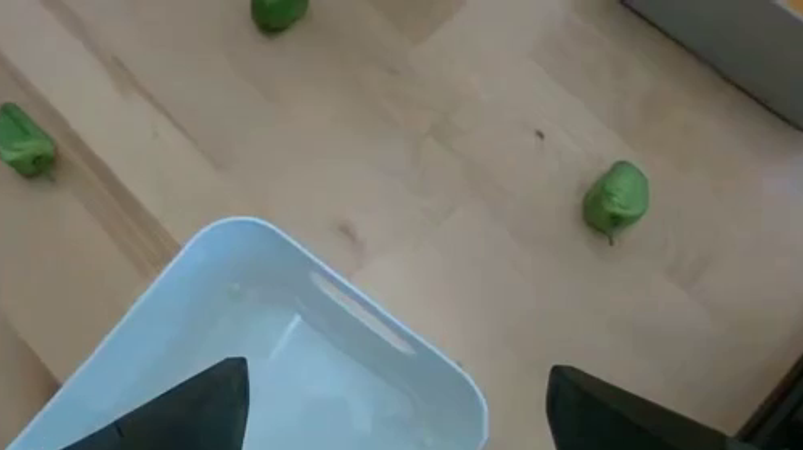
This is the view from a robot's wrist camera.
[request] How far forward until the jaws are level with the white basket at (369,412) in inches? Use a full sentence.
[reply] Along the tool axis, the white basket at (369,412) sits beyond the tool tip by 5.4 inches.
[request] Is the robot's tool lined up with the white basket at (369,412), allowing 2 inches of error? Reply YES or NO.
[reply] NO.
